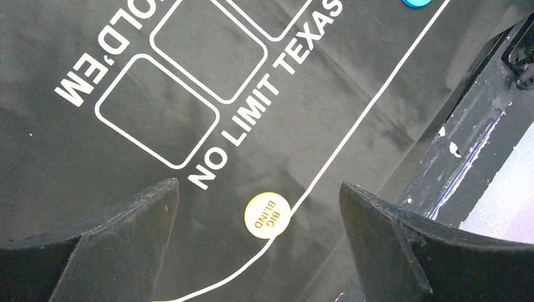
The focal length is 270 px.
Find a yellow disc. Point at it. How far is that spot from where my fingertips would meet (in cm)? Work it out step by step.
Where the fingertips would meet: at (257, 186), depth ≈ 14.9 cm
Yellow disc: at (267, 211), depth ≈ 29.4 cm
Ahead = object depth - fingertip depth = 29.4 - 14.9 = 14.5 cm
Right of the fingertips ≈ 0.9 cm
Down from the fingertips ≈ 4.4 cm
Total distance = √(ahead² + right² + down²) = √(14.5² + 0.9² + 4.4²) = 15.2 cm
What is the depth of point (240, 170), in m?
0.28
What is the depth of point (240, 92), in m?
0.27
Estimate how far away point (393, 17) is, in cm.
30.1
